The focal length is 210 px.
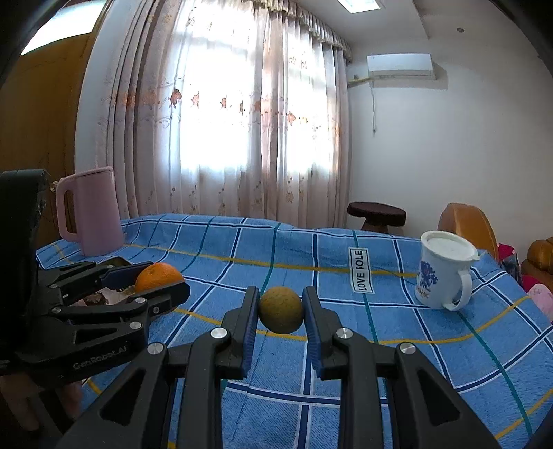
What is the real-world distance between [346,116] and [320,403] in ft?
8.312

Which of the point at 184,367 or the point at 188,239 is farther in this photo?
the point at 188,239

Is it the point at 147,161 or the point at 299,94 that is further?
the point at 299,94

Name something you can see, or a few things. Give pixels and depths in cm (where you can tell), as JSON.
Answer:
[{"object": "stool", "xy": [376, 214], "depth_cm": 179.6}, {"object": "table", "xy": [322, 417], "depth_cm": 12.4}, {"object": "pink jug", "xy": [92, 210]}, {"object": "small dull yellow-brown round fruit", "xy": [281, 309], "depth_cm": 10.5}]

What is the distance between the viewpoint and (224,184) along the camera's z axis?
131.8cm

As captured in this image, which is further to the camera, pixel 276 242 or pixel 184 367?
pixel 276 242

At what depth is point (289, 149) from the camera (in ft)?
5.424

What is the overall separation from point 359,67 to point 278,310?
2.965 meters

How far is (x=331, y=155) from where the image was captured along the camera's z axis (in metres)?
2.061

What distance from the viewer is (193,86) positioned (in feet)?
3.129

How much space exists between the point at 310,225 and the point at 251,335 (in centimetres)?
208.0

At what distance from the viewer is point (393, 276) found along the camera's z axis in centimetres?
32.4

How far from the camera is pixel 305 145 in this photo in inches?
70.80

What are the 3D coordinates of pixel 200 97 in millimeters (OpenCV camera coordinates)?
(-471, -853, 1017)

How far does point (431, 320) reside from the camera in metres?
0.222

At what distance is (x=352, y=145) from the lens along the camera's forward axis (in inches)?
89.85

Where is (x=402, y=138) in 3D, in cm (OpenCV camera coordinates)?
(137.1, -110.3, 187.1)

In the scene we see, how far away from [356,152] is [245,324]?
262.0 centimetres
